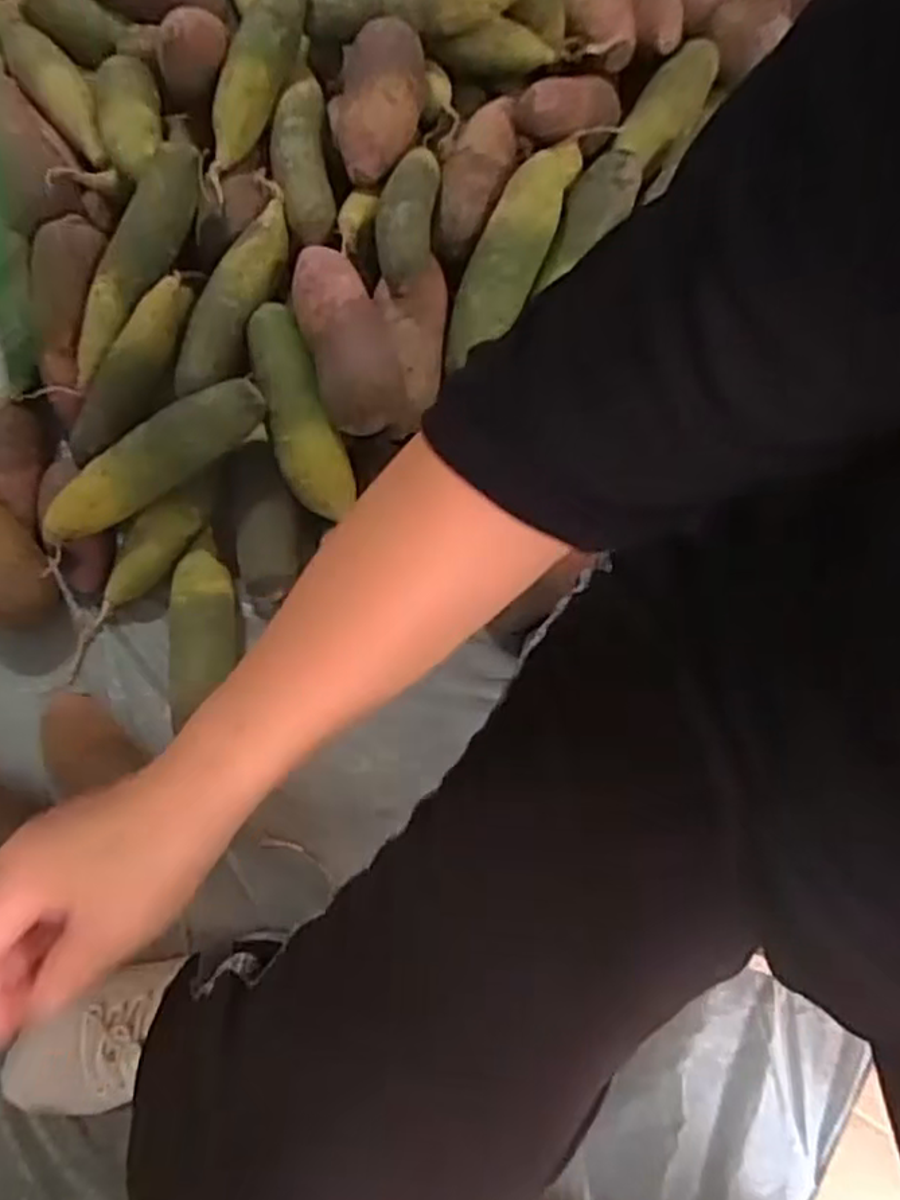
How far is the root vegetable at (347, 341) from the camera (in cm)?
68.7
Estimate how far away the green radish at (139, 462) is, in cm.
70.3
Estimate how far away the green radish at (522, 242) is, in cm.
71.9
